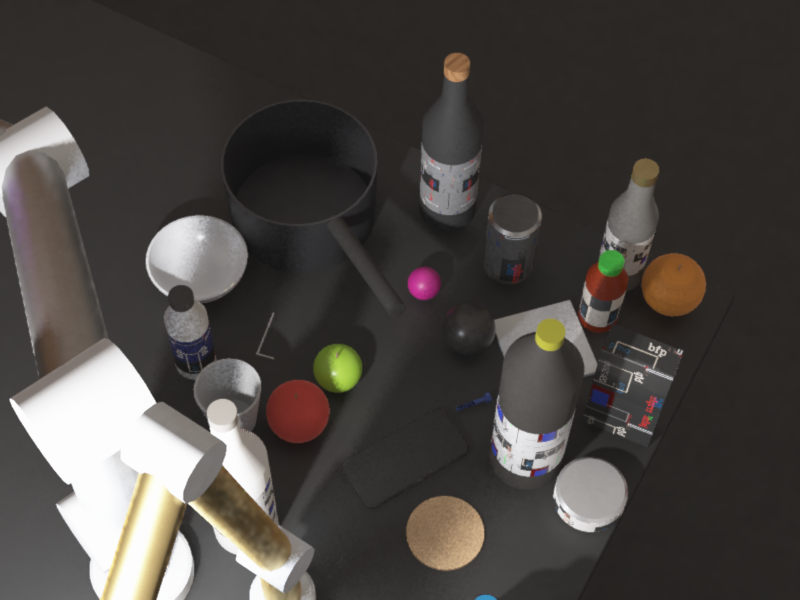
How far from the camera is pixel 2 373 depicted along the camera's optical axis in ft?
5.924

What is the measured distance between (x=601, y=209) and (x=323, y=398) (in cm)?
147.2

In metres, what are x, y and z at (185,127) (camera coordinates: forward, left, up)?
(2.006, 0.299, 0.241)

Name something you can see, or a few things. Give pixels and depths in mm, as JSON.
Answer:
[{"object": "ball", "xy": [424, 283], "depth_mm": 1833}, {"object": "bottle", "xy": [535, 406], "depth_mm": 1542}]

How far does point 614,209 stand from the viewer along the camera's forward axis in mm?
1763

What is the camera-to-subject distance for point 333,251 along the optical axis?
6.098 ft

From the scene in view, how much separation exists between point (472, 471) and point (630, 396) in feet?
0.705

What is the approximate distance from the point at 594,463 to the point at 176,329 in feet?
1.712

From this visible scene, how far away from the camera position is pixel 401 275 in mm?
1886

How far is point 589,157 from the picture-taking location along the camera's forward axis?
3.141m

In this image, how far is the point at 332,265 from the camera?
1.888 m

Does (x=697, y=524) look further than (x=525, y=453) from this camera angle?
Yes

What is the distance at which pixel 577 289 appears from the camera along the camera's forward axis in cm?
187.7

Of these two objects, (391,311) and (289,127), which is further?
(289,127)

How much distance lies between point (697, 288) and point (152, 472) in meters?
0.911

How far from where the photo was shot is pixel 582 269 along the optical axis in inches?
74.54

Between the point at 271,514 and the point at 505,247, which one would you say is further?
the point at 505,247

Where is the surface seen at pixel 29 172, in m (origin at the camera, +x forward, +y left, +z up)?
(1.482, 0.382, 0.132)
